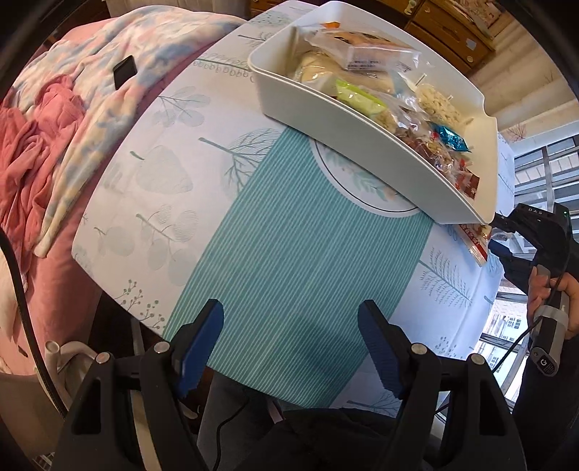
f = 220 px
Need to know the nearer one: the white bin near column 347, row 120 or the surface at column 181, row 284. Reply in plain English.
The white bin near column 347, row 120, by the look of it.
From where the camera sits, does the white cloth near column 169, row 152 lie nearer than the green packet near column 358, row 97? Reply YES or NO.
NO.
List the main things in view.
table, bin of packets, phone, blankets, grippers
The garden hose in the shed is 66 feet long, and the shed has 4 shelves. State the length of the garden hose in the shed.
The garden hose is 66 feet long.
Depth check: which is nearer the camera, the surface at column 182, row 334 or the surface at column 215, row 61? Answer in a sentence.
The surface at column 182, row 334 is nearer the lens.
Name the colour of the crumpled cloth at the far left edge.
pink
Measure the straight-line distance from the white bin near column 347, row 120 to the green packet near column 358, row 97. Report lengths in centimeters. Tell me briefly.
Best guess: 2.5cm.
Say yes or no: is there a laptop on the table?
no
